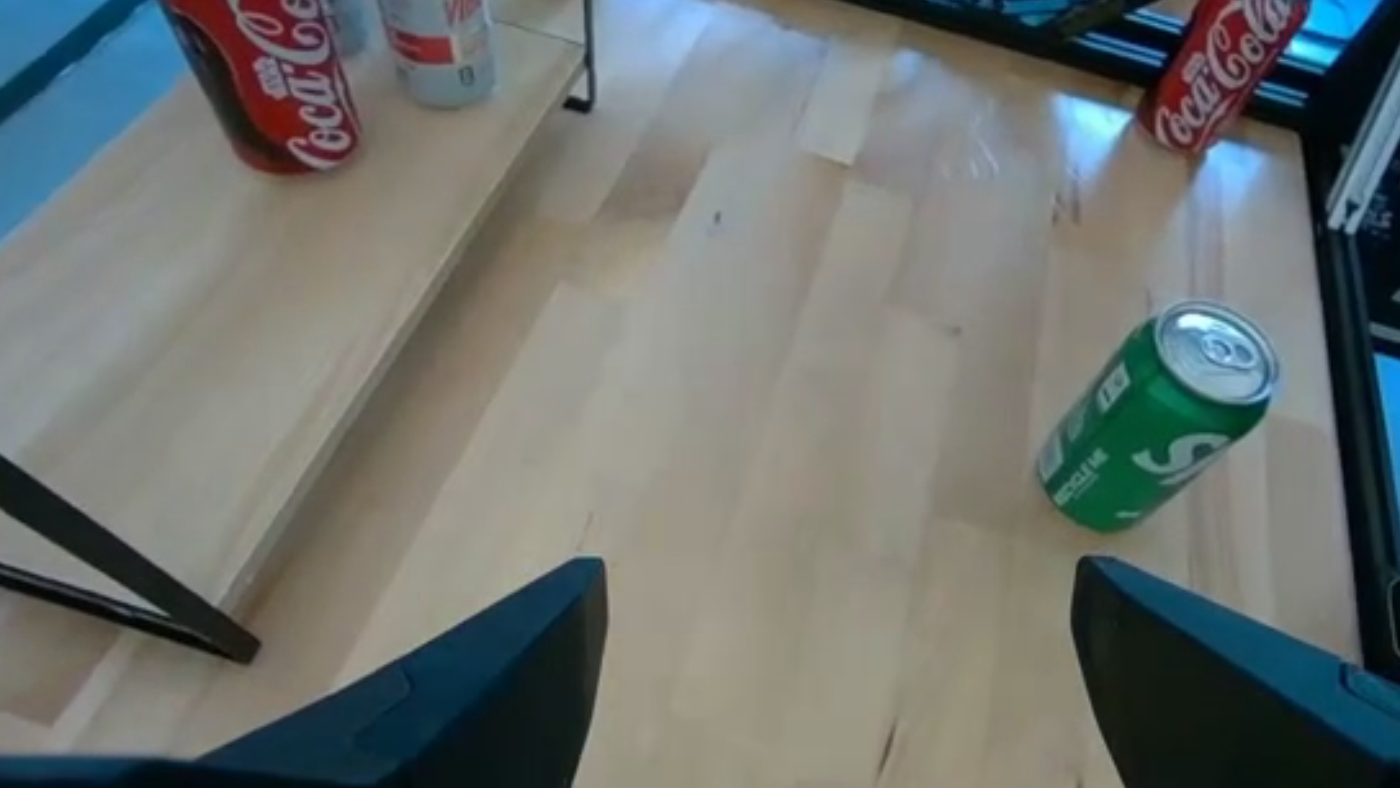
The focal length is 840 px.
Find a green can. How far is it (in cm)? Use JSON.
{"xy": [1177, 397], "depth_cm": 34.6}
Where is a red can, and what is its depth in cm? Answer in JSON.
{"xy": [245, 16], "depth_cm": 36.8}
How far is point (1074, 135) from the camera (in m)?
0.618
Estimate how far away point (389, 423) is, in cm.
42.4
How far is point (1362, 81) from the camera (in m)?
0.609
